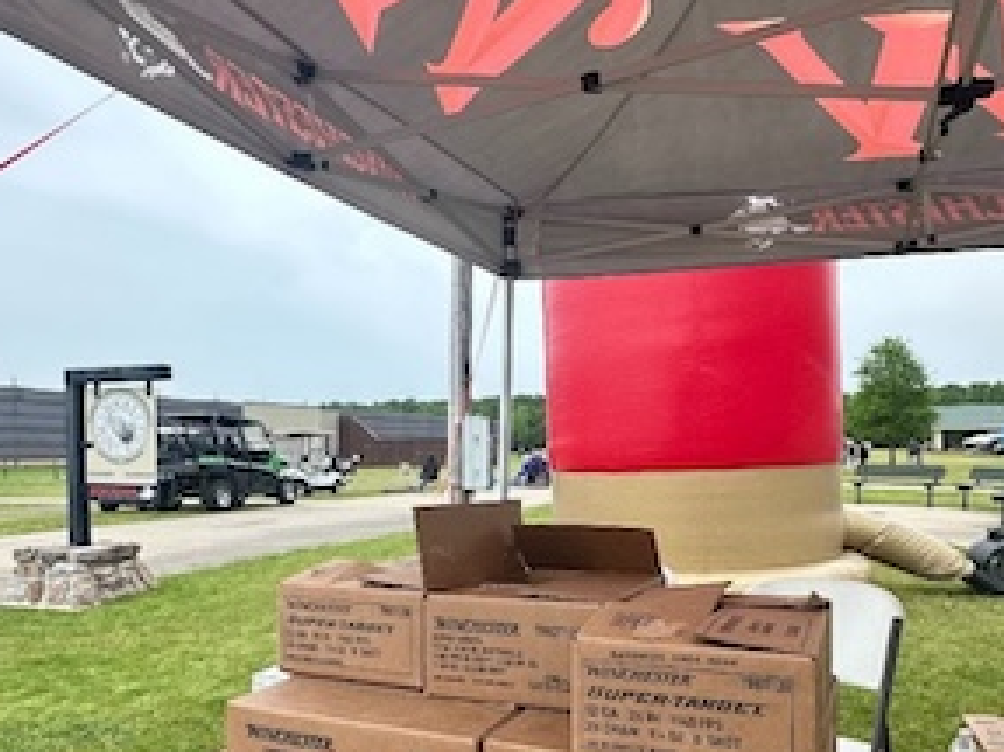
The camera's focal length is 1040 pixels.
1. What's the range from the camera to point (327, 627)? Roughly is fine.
About 1.4 m from the camera.
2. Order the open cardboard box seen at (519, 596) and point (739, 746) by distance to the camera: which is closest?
Point (739, 746) sits closer.
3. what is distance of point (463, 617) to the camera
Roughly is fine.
Roughly 1.3 m.
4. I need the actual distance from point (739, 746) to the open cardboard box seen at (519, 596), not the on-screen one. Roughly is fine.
My estimate is 0.4 m.
